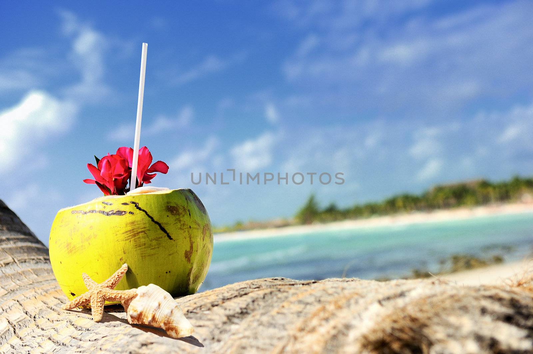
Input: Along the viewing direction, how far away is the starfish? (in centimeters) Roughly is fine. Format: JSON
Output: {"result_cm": 58}
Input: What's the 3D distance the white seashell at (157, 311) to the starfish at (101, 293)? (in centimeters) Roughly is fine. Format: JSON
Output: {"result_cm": 11}
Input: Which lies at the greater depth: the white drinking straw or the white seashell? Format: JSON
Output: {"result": "white drinking straw"}
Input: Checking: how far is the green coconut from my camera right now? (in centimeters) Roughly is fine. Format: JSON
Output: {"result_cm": 60}
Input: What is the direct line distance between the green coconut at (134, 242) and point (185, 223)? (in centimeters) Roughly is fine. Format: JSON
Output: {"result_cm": 6}
